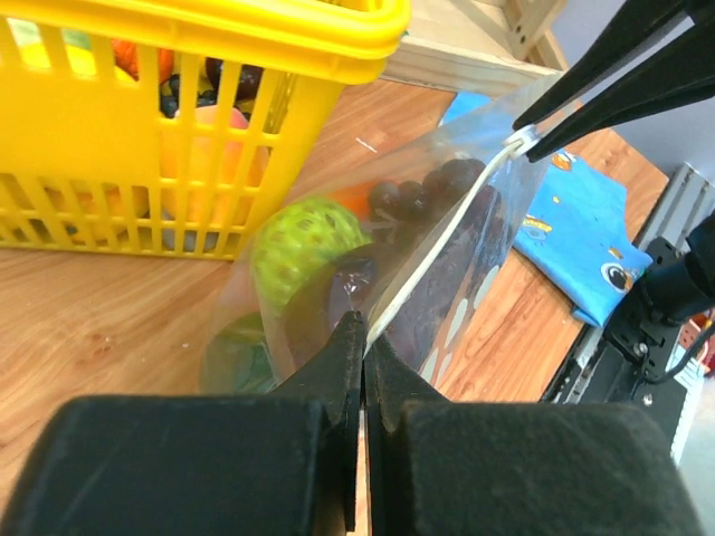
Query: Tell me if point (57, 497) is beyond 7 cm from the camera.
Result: No
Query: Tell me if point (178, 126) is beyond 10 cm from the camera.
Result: Yes
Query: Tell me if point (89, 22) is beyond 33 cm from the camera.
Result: No
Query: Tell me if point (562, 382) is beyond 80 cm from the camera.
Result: No
